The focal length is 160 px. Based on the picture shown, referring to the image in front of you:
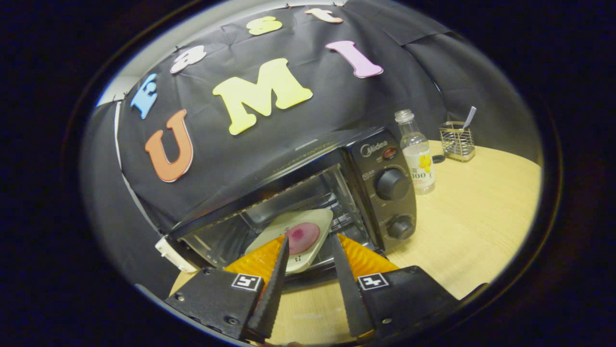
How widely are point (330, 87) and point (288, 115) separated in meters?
0.213

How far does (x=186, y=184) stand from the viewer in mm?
515

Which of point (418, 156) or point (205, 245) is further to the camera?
point (418, 156)

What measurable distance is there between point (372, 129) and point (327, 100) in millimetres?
469

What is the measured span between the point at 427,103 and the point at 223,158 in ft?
3.320

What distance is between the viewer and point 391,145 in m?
0.138

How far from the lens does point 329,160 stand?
0.468 feet

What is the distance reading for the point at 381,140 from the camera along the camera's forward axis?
13.5 centimetres

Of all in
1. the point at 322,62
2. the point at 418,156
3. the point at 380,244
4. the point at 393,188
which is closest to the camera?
the point at 393,188

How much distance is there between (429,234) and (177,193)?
855mm

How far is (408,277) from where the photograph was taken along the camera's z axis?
54mm

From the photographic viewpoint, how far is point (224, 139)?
514 mm

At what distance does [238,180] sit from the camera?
0.542m

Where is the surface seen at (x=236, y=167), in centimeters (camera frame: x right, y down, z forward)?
(-27.4, -3.8, 53.6)

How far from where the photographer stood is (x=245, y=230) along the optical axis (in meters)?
0.342

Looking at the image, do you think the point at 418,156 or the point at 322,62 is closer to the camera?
the point at 418,156

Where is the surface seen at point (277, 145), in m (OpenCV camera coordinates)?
(-0.115, -0.130, 0.544)

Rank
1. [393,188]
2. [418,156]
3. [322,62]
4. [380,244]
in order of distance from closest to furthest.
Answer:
[393,188], [380,244], [418,156], [322,62]

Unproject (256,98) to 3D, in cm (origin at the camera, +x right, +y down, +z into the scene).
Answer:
(-20.3, -34.1, 50.2)

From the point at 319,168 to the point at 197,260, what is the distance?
0.238m

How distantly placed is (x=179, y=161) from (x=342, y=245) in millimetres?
701

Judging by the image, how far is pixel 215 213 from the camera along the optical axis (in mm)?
149

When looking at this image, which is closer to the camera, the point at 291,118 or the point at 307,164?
the point at 307,164
